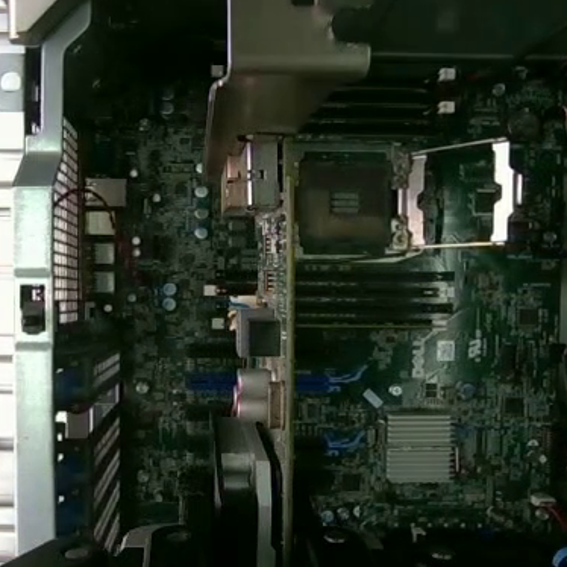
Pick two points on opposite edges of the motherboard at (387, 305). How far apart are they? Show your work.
True size ≈ 28.5 cm
Opposite edges: (120, 308), (558, 304)
Apparent size = sqrt((558 - 120)^2 + (308 - 304)^2) = 438 px
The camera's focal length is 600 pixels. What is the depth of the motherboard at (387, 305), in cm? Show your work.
Distance = focal length * true size / apparent size = 600 * 28.5 / 438 = 39.0 cm
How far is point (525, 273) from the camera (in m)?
0.386
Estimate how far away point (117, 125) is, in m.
0.384
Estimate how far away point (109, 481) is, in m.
0.343
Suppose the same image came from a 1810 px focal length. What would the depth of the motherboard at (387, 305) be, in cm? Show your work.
Distance = focal length * true size / apparent size = 1810 * 28.5 / 438 = 117.8 cm
